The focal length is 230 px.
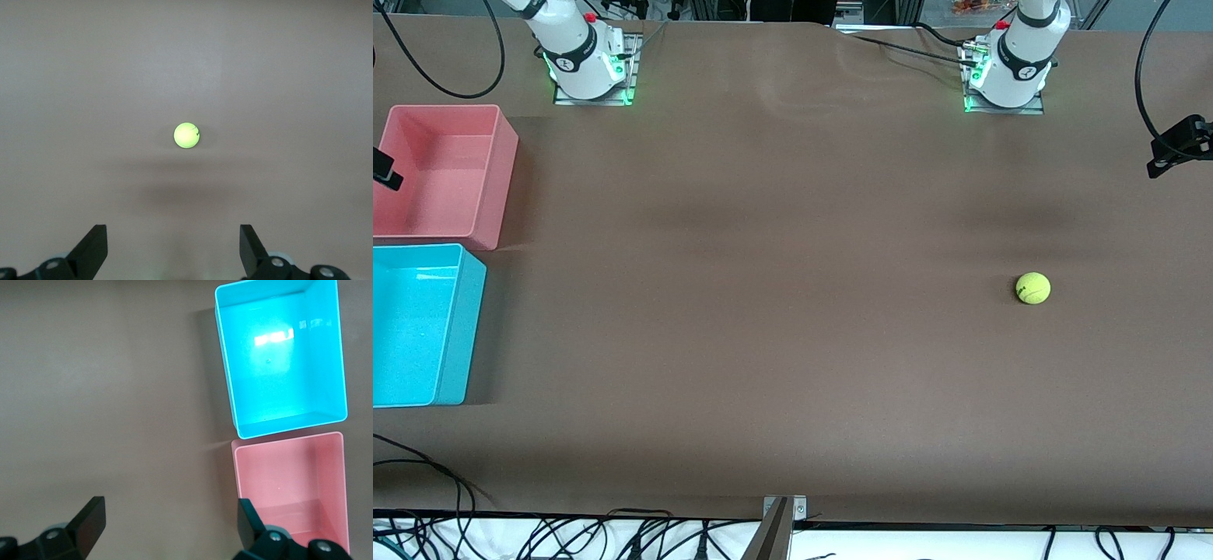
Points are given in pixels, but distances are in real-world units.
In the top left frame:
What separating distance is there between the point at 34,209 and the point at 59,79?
0.359 meters

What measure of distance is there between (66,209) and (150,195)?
23.6 cm

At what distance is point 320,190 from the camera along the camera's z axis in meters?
0.606

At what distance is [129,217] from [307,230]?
496 mm

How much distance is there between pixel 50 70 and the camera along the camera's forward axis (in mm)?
545

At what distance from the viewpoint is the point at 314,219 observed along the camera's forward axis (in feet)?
2.037

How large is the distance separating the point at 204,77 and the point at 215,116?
0.326ft

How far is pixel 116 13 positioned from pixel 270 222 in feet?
2.171

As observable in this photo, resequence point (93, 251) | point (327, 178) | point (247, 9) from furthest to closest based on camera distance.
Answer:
point (327, 178) > point (247, 9) > point (93, 251)

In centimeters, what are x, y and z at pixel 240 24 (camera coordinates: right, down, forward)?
(12.2, -27.6, 52.7)

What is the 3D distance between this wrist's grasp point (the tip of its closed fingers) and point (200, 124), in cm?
42.4

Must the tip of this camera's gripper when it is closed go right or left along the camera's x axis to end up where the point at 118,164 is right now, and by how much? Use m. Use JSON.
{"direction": "left", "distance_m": 0.172}

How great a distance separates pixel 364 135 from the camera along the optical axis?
577 mm

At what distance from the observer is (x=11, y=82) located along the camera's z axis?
0.551 m

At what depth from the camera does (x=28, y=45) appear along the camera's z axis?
536mm

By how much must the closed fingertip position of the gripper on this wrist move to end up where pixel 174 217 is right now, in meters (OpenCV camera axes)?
(-0.029, 0.143, 0.456)

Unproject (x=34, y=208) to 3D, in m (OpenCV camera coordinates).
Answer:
(-0.423, 0.181, 0.613)

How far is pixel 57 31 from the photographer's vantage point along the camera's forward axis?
20.84 inches

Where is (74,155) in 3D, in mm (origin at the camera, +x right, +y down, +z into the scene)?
(-297, 35, 586)

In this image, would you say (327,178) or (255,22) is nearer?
(255,22)

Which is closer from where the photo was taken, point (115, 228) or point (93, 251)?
point (93, 251)

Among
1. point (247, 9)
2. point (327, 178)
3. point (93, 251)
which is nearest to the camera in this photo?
point (93, 251)

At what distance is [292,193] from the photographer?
0.607 m

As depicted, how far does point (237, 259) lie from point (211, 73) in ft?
1.704

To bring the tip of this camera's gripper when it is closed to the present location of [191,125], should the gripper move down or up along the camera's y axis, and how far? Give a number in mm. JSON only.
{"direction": "up", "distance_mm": 103}

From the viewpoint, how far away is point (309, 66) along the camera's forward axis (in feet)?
1.786
